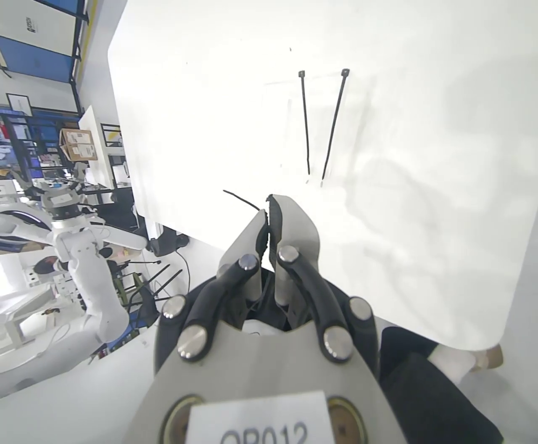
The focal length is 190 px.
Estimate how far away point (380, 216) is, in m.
0.18
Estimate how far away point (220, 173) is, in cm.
34.3
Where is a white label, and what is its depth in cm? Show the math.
Pixel: (286, 418)
Edge pixels: (189, 417), (328, 417)
Apparent size = 328 − 189 = 139 px
Real size ≈ 3.3 cm
Distance = focal length × real size ÷ apparent size = 190 × 3.3 ÷ 139 = 4.5 cm
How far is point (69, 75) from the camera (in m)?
3.60
